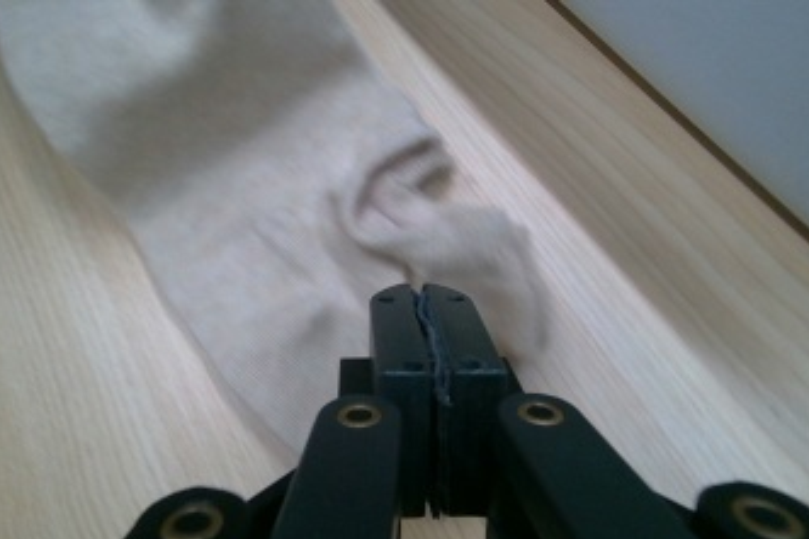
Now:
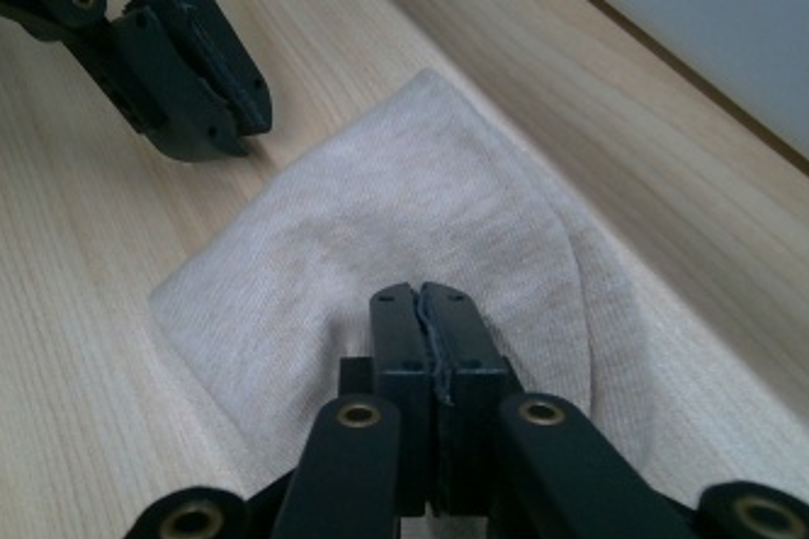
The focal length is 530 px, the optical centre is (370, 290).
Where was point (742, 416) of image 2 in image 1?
[607, 300]
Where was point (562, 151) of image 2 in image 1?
[479, 93]
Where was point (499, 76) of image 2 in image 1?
[430, 29]
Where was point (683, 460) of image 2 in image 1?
[560, 334]
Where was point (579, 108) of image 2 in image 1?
[496, 58]
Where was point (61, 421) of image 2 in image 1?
[39, 313]
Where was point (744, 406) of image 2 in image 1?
[610, 293]
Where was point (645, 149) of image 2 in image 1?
[547, 93]
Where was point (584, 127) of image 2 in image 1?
[499, 74]
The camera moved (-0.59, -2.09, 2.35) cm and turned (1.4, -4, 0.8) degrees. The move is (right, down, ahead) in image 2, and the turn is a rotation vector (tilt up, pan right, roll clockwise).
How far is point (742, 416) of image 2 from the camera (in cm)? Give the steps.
Same point in image 1: (607, 300)
Lens distortion: small
Corrected for the turn = (607, 300) rotated by (-1.4, 4, -0.8) degrees = (653, 310)
Parallax in y = 310 - 416 = -106 px
Pixels from centre = 310 - 290 = 20 px
Depth = (focal length × move down - pixels from centre × move ahead) / parallax = (530 × (-2.09) - 20 × 2.35) / (-106) = (-1107.7 - 47) / (-106) = -1154.7 / (-106) = 10.9 cm
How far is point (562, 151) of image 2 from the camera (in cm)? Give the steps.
Same point in image 1: (479, 93)
Lens distortion: small
Corrected for the turn = (479, 93) rotated by (-1.4, 4, -0.8) degrees = (514, 103)
Parallax in x = 514 - 562 = -48 px
Pixels from centre = 514 - 370 = 144 px
Depth = (focal length × move right - pixels from centre × move ahead) / parallax = (530 × (-0.59) - 144 × 2.35) / (-48) = (-312.7 - 338.4) / (-48) = -651.1 / (-48) = 13.6 cm
